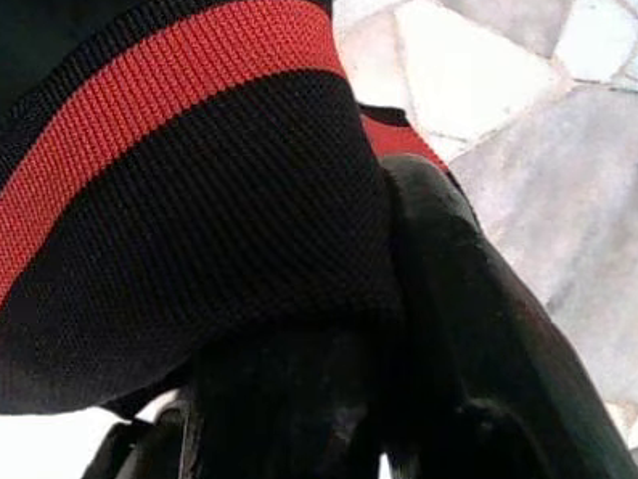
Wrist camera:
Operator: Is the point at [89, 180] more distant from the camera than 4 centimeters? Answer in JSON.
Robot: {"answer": true}
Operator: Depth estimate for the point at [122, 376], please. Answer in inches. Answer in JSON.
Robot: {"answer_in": 2.8}
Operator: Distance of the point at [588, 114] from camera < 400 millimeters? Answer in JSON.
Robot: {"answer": false}
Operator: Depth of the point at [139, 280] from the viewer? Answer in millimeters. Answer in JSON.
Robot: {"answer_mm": 63}
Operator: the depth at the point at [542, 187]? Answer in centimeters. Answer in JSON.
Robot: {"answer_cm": 72.2}
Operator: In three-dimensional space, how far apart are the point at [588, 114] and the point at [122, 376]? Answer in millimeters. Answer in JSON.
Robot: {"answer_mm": 745}
